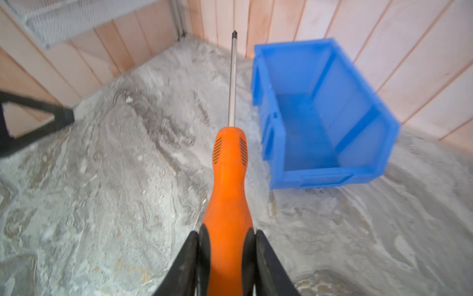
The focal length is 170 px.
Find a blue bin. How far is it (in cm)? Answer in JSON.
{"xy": [330, 127], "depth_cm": 32.3}
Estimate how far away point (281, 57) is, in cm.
32.6
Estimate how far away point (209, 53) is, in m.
0.528
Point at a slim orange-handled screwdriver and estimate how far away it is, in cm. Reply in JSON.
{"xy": [225, 253], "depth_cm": 7.3}
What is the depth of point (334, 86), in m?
0.305
